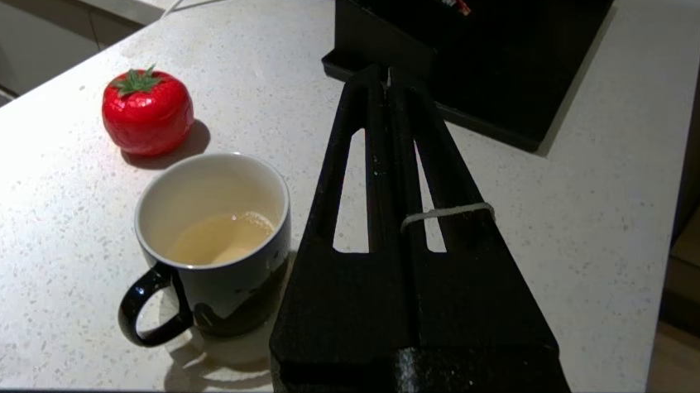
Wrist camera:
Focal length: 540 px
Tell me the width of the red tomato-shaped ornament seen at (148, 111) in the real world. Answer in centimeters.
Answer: 7.4 centimeters
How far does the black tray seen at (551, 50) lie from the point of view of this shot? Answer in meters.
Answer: 0.628 meters
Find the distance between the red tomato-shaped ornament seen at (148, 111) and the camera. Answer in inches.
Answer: 17.7 inches
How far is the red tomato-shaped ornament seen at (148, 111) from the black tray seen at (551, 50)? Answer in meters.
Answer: 0.451 meters
